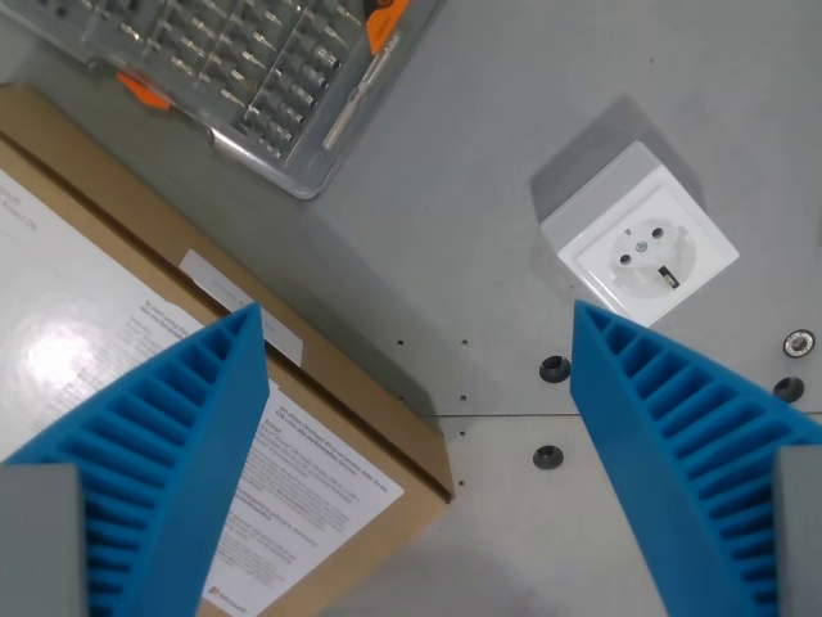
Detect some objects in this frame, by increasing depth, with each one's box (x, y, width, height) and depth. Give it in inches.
cardboard box: [0, 86, 453, 531], 13.4 in
screwdriver bit set: [0, 0, 443, 199], 14.1 in
white power socket: [542, 141, 197, 185], 14.3 in

